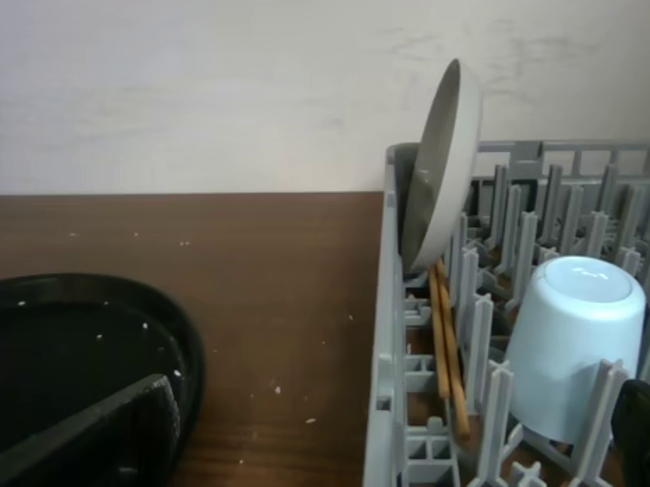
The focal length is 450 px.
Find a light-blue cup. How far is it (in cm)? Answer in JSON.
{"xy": [579, 324], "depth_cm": 22.0}
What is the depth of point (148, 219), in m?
0.57
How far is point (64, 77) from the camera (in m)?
0.57
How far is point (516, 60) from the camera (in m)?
0.55
